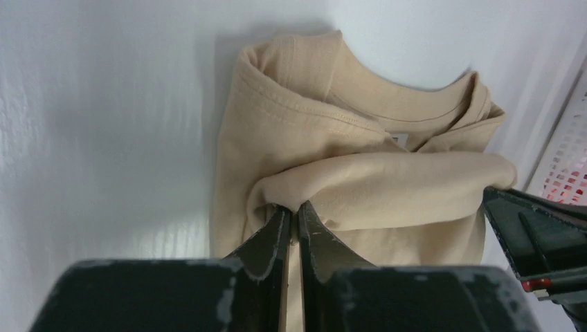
> If the gripper moves 30 mm in the direction it points, is it still short of the tan cloth located at [309, 148], or not?
[A] No [B] Yes
A
